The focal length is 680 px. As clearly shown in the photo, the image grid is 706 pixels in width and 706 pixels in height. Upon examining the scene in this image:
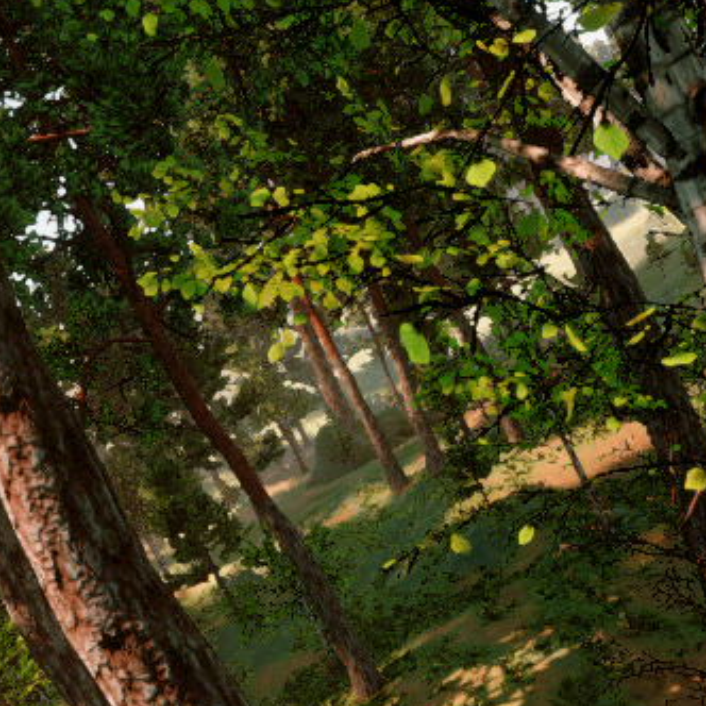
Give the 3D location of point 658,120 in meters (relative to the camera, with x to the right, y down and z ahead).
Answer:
(2.21, -1.62, 4.99)

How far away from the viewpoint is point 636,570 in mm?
16074

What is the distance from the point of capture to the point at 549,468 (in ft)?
91.5

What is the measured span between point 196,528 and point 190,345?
1505cm

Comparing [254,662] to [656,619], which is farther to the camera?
[254,662]

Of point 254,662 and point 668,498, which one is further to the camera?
point 254,662

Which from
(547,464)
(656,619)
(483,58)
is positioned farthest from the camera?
(547,464)

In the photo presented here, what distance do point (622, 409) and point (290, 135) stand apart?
19.7 meters

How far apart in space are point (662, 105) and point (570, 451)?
1433cm

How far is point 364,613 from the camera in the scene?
25815 millimetres

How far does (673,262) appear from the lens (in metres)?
55.4

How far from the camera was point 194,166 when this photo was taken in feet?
62.7

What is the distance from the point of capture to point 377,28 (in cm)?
3022

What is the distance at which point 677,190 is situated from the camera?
5.19m

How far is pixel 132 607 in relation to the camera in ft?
22.1

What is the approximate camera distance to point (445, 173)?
6976 mm

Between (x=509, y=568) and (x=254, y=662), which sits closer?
(x=509, y=568)

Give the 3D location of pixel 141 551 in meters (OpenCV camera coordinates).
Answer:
(-2.18, 2.12, 7.12)

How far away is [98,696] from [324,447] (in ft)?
144

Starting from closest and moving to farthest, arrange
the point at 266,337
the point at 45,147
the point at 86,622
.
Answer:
1. the point at 86,622
2. the point at 45,147
3. the point at 266,337

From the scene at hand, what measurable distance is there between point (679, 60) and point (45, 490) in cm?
644

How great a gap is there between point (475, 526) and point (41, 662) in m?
15.9

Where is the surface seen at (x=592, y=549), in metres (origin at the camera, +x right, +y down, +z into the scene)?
(6.69, 5.52, 17.76)
